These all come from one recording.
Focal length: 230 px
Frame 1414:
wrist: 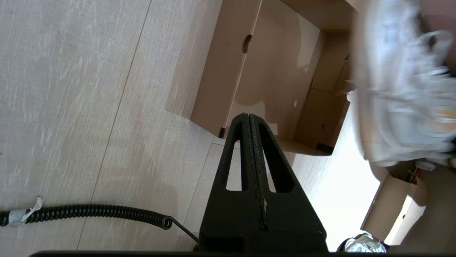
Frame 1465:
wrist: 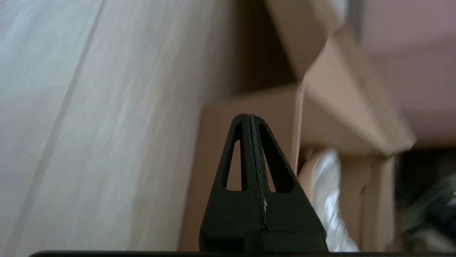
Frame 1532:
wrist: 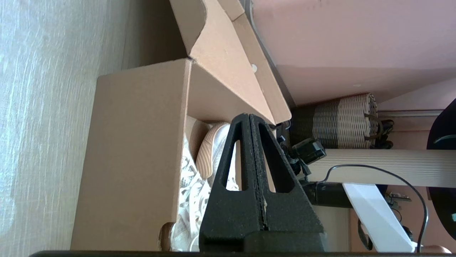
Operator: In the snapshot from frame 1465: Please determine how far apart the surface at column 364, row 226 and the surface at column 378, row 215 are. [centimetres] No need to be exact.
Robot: The vector from the surface at column 364, row 226 to the surface at column 378, row 215 has a length of 3cm.
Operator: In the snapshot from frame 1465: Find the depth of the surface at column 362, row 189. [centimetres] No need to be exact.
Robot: The estimated depth of the surface at column 362, row 189 from the camera is 37cm.
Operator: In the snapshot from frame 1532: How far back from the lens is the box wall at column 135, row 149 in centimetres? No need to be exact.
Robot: The box wall at column 135, row 149 lies at roughly 21cm from the camera.
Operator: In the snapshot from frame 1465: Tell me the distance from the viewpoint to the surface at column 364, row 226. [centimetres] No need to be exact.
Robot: The estimated depth of the surface at column 364, row 226 from the camera is 36cm.
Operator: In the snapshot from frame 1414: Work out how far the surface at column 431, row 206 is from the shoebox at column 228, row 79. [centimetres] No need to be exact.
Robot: The distance of the surface at column 431, row 206 from the shoebox at column 228, row 79 is about 138cm.
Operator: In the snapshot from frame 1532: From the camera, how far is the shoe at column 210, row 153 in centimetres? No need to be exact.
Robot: Looking through the camera, the shoe at column 210, row 153 is about 34cm away.
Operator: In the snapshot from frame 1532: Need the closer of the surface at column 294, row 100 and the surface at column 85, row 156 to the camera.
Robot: Comparing the surface at column 294, row 100 with the surface at column 85, row 156, the nearer to the camera is the surface at column 85, row 156.
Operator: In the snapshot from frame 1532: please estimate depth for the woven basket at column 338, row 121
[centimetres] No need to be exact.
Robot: The woven basket at column 338, row 121 sits 116cm from the camera.
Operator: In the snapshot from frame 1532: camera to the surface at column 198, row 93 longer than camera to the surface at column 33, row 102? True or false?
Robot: true
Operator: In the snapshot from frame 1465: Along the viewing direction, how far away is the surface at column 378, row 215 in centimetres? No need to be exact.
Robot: The camera sees the surface at column 378, row 215 at a depth of 35cm.
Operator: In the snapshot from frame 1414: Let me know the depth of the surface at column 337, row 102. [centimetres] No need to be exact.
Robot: Along the camera's viewing axis, the surface at column 337, row 102 is 54cm out.
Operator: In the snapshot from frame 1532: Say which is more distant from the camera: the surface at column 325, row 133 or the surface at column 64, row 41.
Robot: Of the surface at column 325, row 133 and the surface at column 64, row 41, the more remote from the camera is the surface at column 325, row 133.
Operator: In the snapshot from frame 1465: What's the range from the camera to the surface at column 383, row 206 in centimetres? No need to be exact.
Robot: The photo places the surface at column 383, row 206 at a depth of 35cm.
